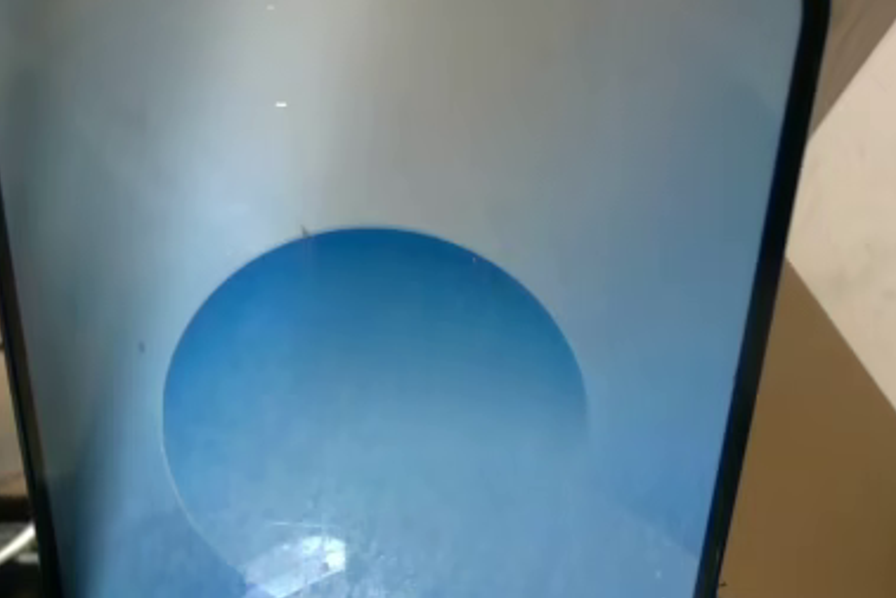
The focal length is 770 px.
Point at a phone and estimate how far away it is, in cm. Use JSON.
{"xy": [391, 169], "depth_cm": 7.1}
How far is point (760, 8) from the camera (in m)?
0.065
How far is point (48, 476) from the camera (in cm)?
8.4
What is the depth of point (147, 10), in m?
0.068
